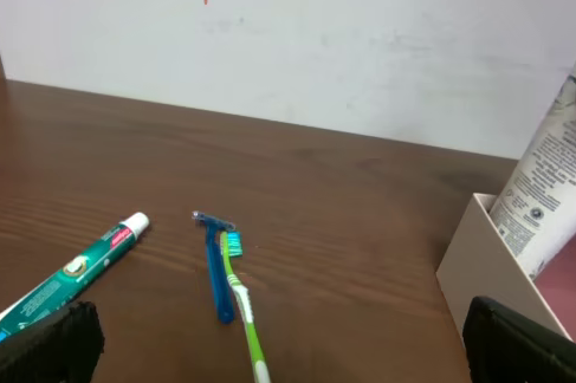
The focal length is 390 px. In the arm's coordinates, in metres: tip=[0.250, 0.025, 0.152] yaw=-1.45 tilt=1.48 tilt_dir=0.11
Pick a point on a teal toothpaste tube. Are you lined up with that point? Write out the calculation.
Teal toothpaste tube: at (62, 287)
Going straight down, the gripper lands: below the picture
Offset right in the picture ≈ -0.138 m
Offset up in the picture ≈ 0.137 m
Picture right, in the arm's axes = (cos(yaw), sin(yaw)) = (cos(-1.45), sin(-1.45)) = (0.121, -0.993)
Picture up, in the arm's axes = (-sin(yaw), cos(yaw)) = (0.993, 0.121)
Move = offset right × picture right + offset up × picture up = -0.138 × (0.121, -0.993) + 0.137 × (0.993, 0.121) = (0.119, 0.154) m
Goal = tip + move = (0.250, 0.025) + (0.119, 0.154) = (0.369, 0.179) m
Distance to move = √(0.119² + 0.154²) = 0.195 m
Lined up (within 0.02 m)? 0.195 ≥ 0.02, so no
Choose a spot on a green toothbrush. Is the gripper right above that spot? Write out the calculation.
Green toothbrush: at (230, 239)
Going straight down, the gripper lands: below the picture
Offset right in the picture ≈ -0.020 m
Offset up in the picture ≈ 0.212 m
Picture right, in the arm's axes = (cos(yaw), sin(yaw)) = (cos(-1.45), sin(-1.45)) = (0.121, -0.993)
Picture up, in the arm's axes = (-sin(yaw), cos(yaw)) = (0.993, 0.121)
Move = offset right × picture right + offset up × picture up = -0.020 × (0.121, -0.993) + 0.212 × (0.993, 0.121) = (0.208, 0.046) m
Goal = tip + move = (0.250, 0.025) + (0.208, 0.046) = (0.458, 0.071) m
Distance to move = √(0.208² + 0.046²) = 0.213 m
Lined up (within 0.02 m)? 0.213 ≥ 0.02, so no
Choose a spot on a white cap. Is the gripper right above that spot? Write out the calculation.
White cap: at (137, 221)
Going straight down, the gripper lands: below the picture
Offset right in the picture ≈ -0.104 m
Offset up in the picture ≈ 0.213 m
Picture right, in the arm's axes = (cos(yaw), sin(yaw)) = (cos(-1.45), sin(-1.45)) = (0.121, -0.993)
Picture up, in the arm's axes = (-sin(yaw), cos(yaw)) = (0.993, 0.121)
Move = offset right × picture right + offset up × picture up = -0.104 × (0.121, -0.993) + 0.213 × (0.993, 0.121) = (0.199, 0.129) m
Goal = tip + move = (0.250, 0.025) + (0.199, 0.129) = (0.449, 0.154) m
Distance to move = √(0.199² + 0.129²) = 0.237 m
Lined up (within 0.02 m)? 0.237 ≥ 0.02, so no
